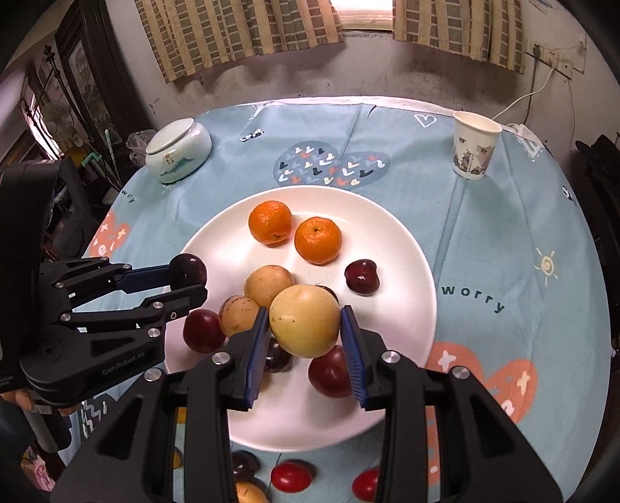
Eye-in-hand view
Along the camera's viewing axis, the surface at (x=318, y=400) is 163 millimetres out.
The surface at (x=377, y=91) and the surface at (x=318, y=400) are 1011 millimetres apart.
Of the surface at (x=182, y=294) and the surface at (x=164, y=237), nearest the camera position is the surface at (x=182, y=294).
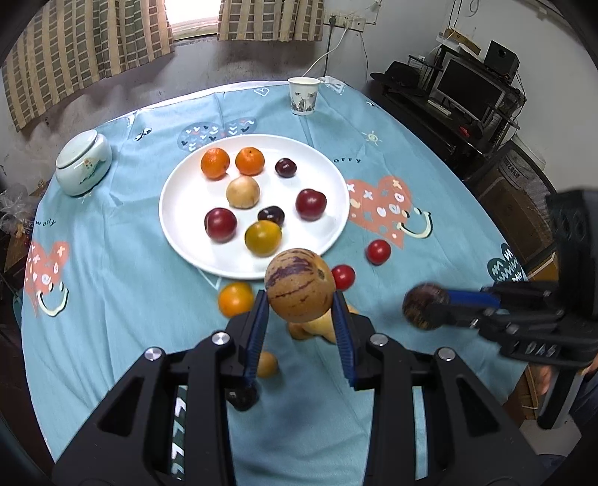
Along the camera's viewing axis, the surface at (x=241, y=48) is 760 millimetres out.
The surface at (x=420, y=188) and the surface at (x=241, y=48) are 990 millimetres apart.
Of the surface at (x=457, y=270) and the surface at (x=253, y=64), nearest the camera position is the surface at (x=457, y=270).
